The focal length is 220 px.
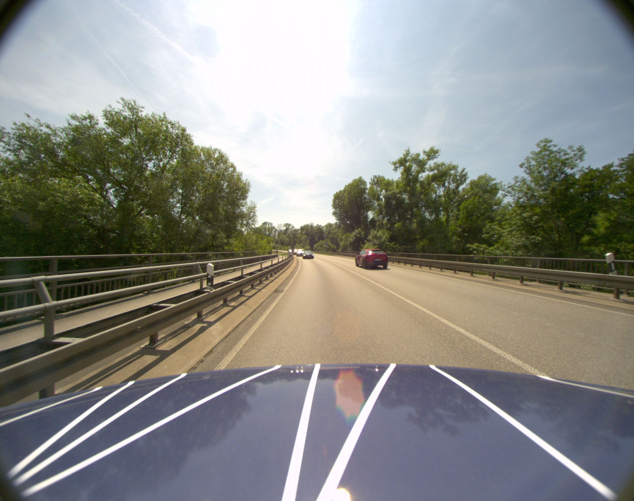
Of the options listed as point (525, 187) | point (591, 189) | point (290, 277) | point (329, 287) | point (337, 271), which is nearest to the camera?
point (329, 287)

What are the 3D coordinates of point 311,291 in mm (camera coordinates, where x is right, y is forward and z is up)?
(-264, 8971, -1564)

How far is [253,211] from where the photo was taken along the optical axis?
69.6ft

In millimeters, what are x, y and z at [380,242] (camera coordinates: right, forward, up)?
(14123, 50798, 2381)

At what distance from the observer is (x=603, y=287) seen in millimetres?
5807

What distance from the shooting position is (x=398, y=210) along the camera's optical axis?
59882mm

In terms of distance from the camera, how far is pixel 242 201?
24.3 metres

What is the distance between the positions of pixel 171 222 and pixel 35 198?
605 centimetres

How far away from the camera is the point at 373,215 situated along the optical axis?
78.3m

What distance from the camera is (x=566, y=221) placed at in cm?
2240

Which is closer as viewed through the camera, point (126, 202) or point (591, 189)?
point (126, 202)

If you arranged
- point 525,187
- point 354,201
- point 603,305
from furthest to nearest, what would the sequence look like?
point 354,201 > point 525,187 > point 603,305

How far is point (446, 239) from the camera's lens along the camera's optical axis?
53280 millimetres

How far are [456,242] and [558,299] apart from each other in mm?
54216

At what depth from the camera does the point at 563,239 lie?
19828 mm

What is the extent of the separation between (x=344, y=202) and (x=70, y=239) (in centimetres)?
7069

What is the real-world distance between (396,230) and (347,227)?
23.9 metres

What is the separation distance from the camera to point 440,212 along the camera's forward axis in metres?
53.9

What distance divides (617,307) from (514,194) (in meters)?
22.6

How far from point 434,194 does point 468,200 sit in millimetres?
14969

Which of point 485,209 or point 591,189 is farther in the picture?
point 485,209

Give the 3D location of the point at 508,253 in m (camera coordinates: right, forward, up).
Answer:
(18.13, 21.24, -0.08)

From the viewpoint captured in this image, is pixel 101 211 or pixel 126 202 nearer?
pixel 101 211
